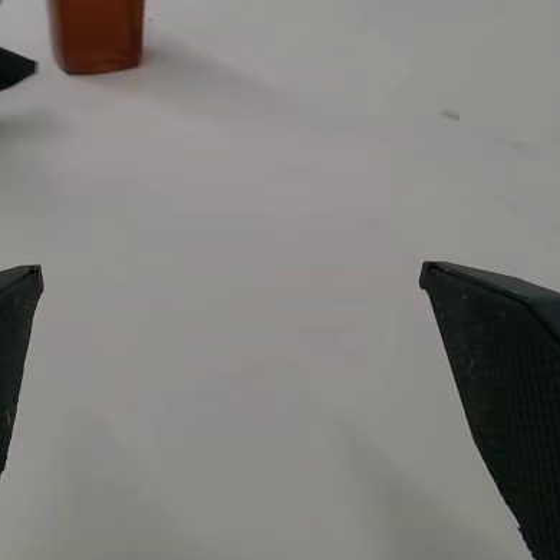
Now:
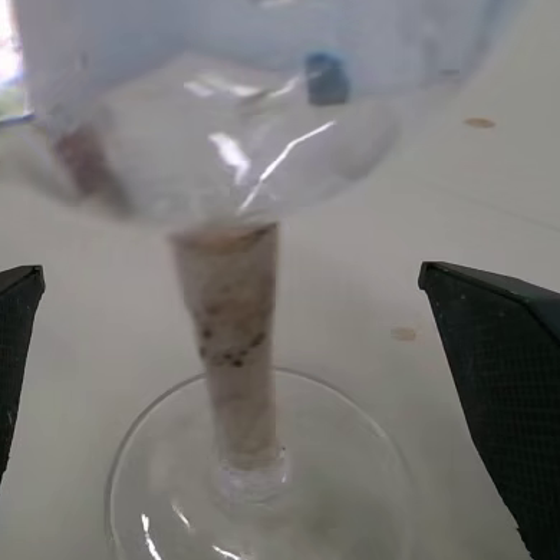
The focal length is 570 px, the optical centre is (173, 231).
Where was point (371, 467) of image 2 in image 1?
[397, 299]
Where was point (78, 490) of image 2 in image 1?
[233, 286]
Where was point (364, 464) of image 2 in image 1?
[393, 297]
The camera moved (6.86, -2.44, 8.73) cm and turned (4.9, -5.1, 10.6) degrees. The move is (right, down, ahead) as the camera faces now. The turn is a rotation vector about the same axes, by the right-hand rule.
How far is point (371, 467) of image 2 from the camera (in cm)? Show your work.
Same point in image 1: (397, 299)
Lens distortion: small
With the camera's turn undone = (397, 299) rotated by (-4.9, 5.1, -10.6) degrees = (474, 303)
Parallax in y = 303 − 467 = -164 px
Pixels from centre = 303 − 231 = 72 px
Depth = (focal length × move down − pixels from centre × move ahead) ÷ parallax = (570 × (-2.44) − 72 × 8.73) ÷ (-164) = (-1390.8 − 628.56) ÷ (-164) = -2019.36 ÷ (-164) = 12.3 cm
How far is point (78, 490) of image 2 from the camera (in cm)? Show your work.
Same point in image 1: (233, 286)
Lens distortion: small
With the camera's turn undone = (233, 286) rotated by (-4.9, 5.1, -10.6) degrees = (300, 320)
Parallax in x = 300 − 78 = 222 px
Pixels from centre = 300 − 173 = 127 px
Depth = (focal length × move right − pixels from centre × move ahead) ÷ parallax = (570 × 6.86 − 127 × 8.73) ÷ 222 = (3910.2 − 1108.71) ÷ 222 = 2801.49 ÷ 222 = 12.6 cm
